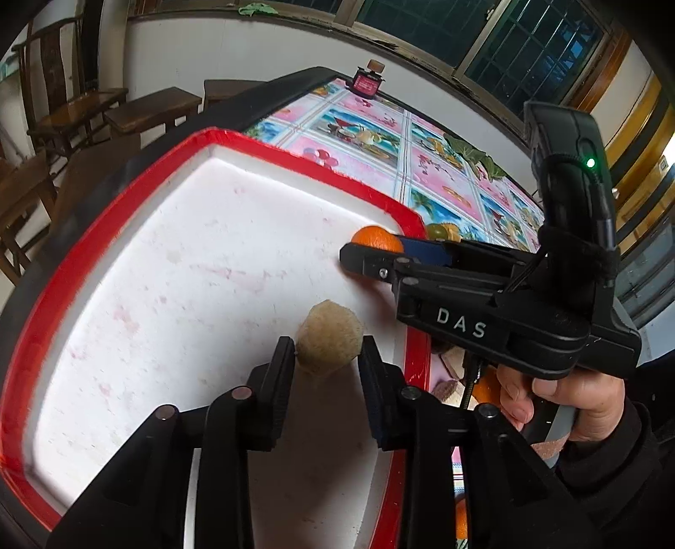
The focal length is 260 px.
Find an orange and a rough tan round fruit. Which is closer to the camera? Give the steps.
Orange: at (375, 237), depth ~ 16.7 cm
Rough tan round fruit: at (329, 337), depth ~ 11.0 cm
Comparison: 11.0 < 16.7
Answer: rough tan round fruit
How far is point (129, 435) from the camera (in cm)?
8.3
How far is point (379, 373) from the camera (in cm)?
9.0
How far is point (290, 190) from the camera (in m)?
0.21
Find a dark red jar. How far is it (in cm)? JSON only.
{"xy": [365, 83], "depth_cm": 42.9}
